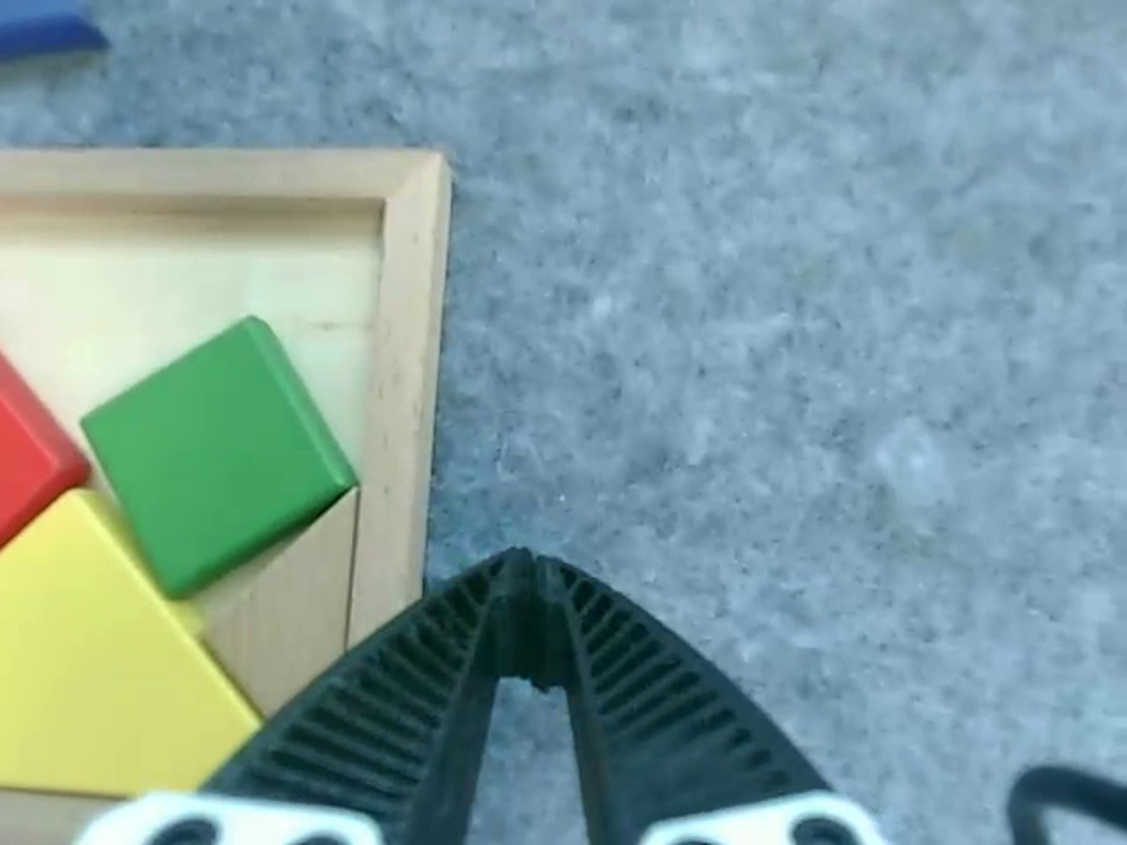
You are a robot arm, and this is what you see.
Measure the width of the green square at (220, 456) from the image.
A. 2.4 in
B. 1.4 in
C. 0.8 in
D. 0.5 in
B.
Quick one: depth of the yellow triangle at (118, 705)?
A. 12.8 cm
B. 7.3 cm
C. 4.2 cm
A.
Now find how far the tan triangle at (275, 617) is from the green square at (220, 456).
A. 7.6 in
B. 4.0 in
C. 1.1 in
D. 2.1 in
C.
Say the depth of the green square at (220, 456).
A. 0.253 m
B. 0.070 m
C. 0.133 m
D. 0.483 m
C.
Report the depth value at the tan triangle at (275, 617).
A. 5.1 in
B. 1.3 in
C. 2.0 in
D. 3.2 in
A.
